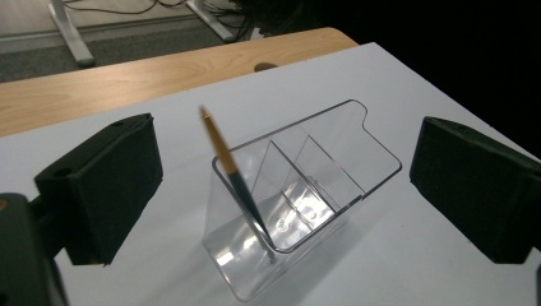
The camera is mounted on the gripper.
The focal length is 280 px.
the thin pen-like stick located at (223,149) compared to point (186,121), nearer ... thin pen-like stick located at (223,149)
sensor-to-point (517,283) distance (mm) ... 262
3D dist point (285,135) to the thin pen-like stick located at (223,149) (mm) ... 48
point (222,217) distance from point (0,130) (mm) ... 249
3D distance between point (517,283) and point (431,279) (mm) ... 95
depth of point (0,130) (mm) ... 255
point (222,217) depth (mm) ... 160
